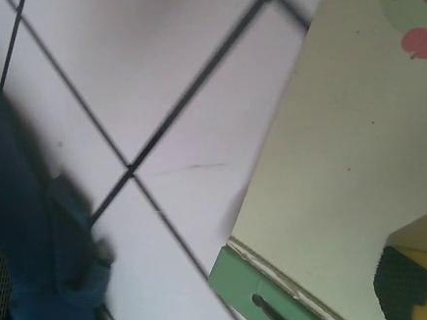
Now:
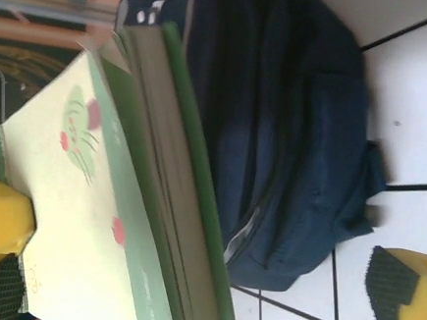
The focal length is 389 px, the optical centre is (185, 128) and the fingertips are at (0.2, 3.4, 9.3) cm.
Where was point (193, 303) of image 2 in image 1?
out of view
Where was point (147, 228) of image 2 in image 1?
out of view
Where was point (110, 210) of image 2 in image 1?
out of view
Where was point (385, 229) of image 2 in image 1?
[120, 260]
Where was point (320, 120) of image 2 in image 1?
out of view
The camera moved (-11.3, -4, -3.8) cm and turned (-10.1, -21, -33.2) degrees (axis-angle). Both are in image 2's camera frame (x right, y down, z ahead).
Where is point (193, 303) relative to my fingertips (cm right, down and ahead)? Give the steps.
In image 1: out of view, so can't triangulate
Depth ≈ 9.3 cm
Right of the camera = (x - centre x) × depth / focal length = (193 - 185) × 9.3 / 389 = 0.2 cm
Down from the camera = (y - centre y) × depth / focal length = (303 - 128) × 9.3 / 389 = 4.2 cm
From the fingertips = (right, down, depth) - fingertips = (0.2, 4.2, 9.3) - (0.2, 3.4, 9.3) = (0.0, 0.8, 0.0) cm
Between the fingers? yes
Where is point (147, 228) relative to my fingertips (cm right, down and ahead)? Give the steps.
In image 1: out of view, so can't triangulate
Depth ≈ 9.3 cm
Right of the camera = (x - centre x) × depth / focal length = (147 - 185) × 9.3 / 389 = -0.9 cm
Down from the camera = (y - centre y) × depth / focal length = (228 - 128) × 9.3 / 389 = 2.4 cm
From the fingertips = (right, down, depth) - fingertips = (-0.9, 2.4, 9.3) - (0.2, 3.4, 9.3) = (-1.1, -1.0, 0.0) cm
Between the fingers? yes
